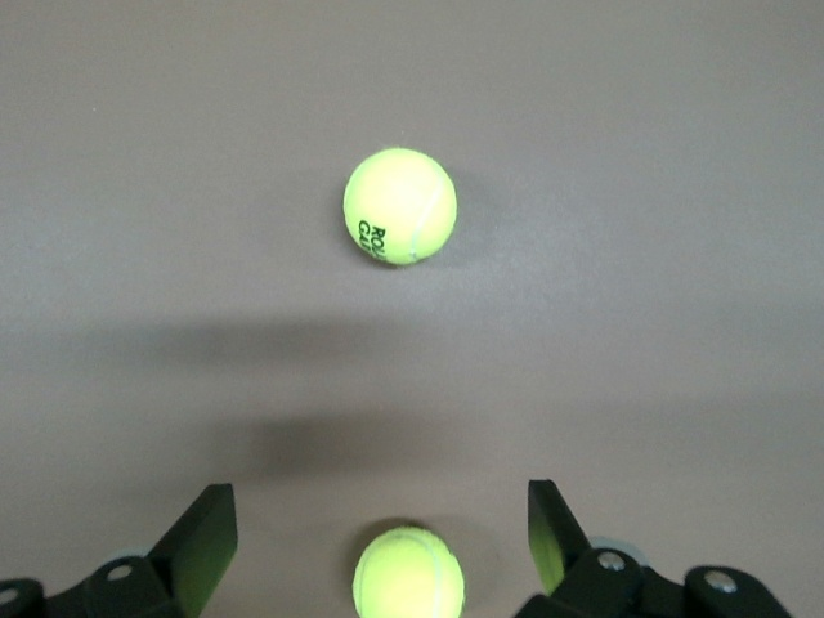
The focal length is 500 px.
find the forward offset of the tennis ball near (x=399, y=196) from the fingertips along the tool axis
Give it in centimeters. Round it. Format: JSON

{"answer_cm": 12}

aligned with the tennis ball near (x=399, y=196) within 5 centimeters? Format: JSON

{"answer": false}

